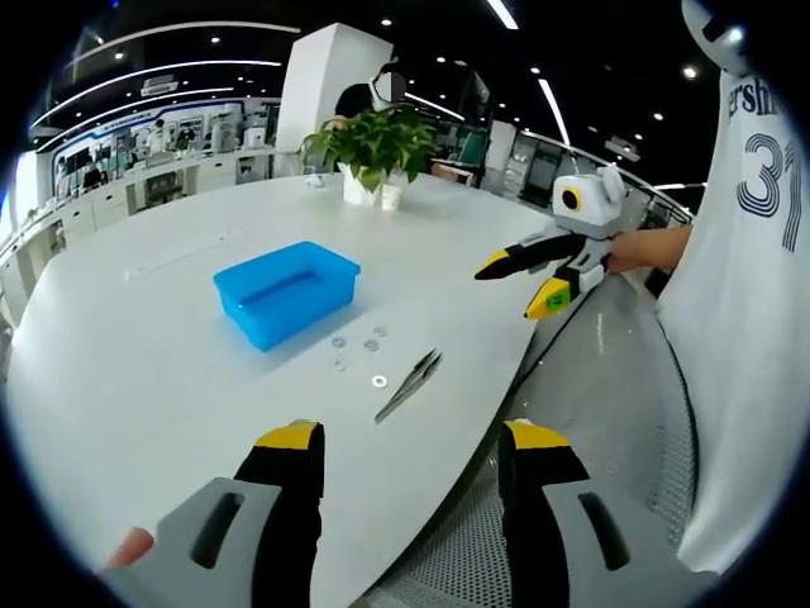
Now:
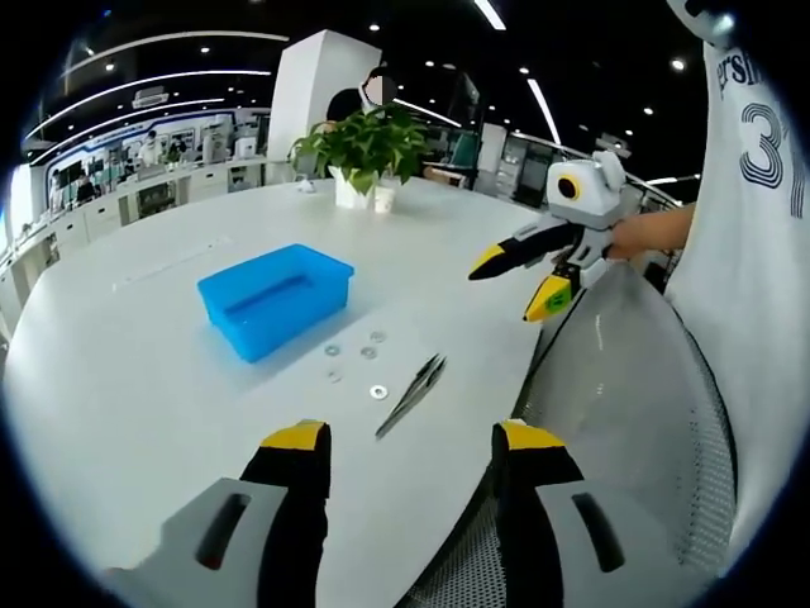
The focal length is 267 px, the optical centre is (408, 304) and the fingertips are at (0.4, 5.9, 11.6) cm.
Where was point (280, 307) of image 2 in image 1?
[292, 301]
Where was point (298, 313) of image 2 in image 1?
[307, 307]
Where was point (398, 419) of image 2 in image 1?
[395, 406]
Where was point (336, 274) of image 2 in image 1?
[343, 271]
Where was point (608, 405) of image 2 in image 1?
[594, 405]
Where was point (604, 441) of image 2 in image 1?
[586, 437]
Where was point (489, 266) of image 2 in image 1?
[494, 268]
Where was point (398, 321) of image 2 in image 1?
[400, 316]
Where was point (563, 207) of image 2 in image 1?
[567, 217]
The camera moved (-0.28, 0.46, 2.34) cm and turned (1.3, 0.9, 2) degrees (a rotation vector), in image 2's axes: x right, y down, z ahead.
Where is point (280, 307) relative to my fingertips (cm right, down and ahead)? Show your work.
Same point in image 1: (292, 301)
Lens distortion: small
Without the rotation = (292, 301) rotated by (-1.3, -0.9, -2) degrees = (287, 311)
Parallax in x = 287 - 280 = 7 px, too small to triangulate
Depth by eye ~ 23.8 cm
Right of the camera ~ -12.4 cm
Down from the camera ~ 0.2 cm
Offset = (right, down, depth) - fingertips = (-12.4, 0.2, 23.8) - (0.4, 5.9, 11.6) = (-12.8, -5.7, 12.2) cm
Between the fingers? no
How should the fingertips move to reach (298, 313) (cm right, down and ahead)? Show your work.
Same point in image 1: (307, 307)
Lens distortion: small
Without the rotation = (307, 307) rotated by (-1.3, -0.9, -2) degrees = (302, 317)
Parallax in x = 302 - 298 = 4 px, too small to triangulate
Depth by eye ~ 26.6 cm
Right of the camera ~ -11.7 cm
Down from the camera ~ 0.9 cm
Offset = (right, down, depth) - fingertips = (-11.7, 0.9, 26.6) - (0.4, 5.9, 11.6) = (-12.1, -5.0, 15.0) cm
Between the fingers? no
